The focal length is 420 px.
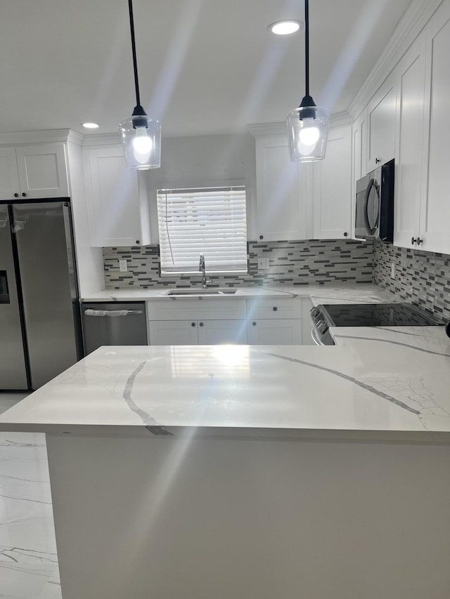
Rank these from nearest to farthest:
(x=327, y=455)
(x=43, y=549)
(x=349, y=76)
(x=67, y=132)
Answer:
(x=327, y=455) < (x=43, y=549) < (x=349, y=76) < (x=67, y=132)

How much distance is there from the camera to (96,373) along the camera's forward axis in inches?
59.2

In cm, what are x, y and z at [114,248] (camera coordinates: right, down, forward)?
(-109, -51, 416)

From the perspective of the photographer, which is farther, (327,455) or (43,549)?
(43,549)

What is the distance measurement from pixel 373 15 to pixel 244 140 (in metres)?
2.12

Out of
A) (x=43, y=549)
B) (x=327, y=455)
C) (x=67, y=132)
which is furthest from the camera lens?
(x=67, y=132)

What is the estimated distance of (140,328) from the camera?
3625 mm

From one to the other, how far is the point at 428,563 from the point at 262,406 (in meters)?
0.63

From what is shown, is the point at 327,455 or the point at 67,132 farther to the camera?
the point at 67,132

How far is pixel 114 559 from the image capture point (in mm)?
1276

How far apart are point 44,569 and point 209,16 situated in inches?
98.5

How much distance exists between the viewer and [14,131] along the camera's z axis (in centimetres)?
345

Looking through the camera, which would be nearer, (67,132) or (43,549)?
(43,549)

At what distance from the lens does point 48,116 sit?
10.0 ft

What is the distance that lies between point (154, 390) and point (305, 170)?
2.81m

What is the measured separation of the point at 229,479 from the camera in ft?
3.96

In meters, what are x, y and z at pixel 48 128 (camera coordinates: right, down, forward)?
(-1.43, -1.38, 3.40)

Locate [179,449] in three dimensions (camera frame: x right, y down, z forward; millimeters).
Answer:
(-131, 433, 1216)

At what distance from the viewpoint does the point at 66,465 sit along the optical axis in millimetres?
1257

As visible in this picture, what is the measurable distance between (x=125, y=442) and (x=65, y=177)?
114 inches

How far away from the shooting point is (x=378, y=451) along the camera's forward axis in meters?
1.14

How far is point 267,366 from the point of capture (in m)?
1.50

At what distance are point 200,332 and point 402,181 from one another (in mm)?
2039
